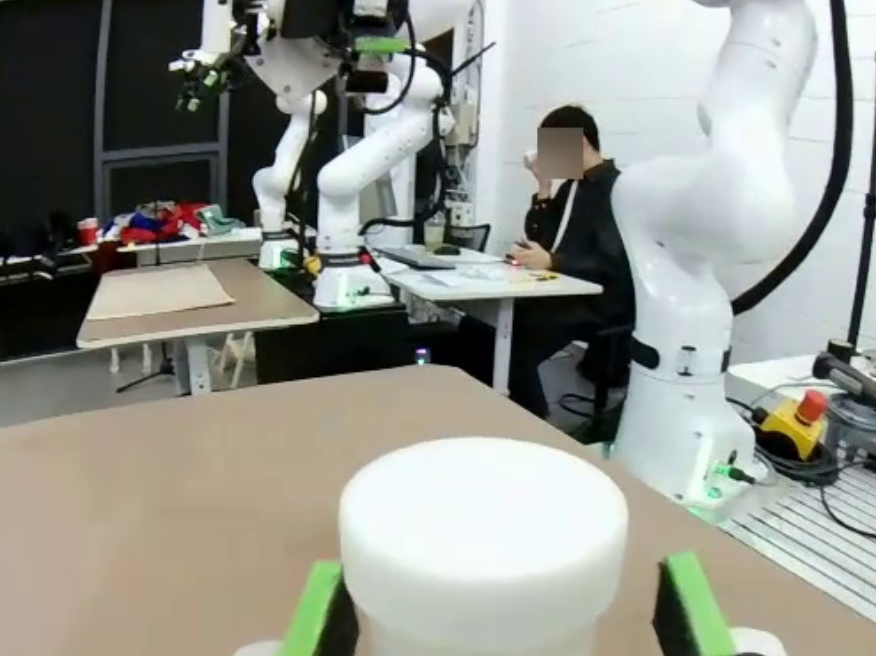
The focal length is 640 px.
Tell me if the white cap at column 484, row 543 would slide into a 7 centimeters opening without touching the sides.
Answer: yes
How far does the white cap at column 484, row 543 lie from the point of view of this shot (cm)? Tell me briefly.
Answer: Around 9.5 centimeters.
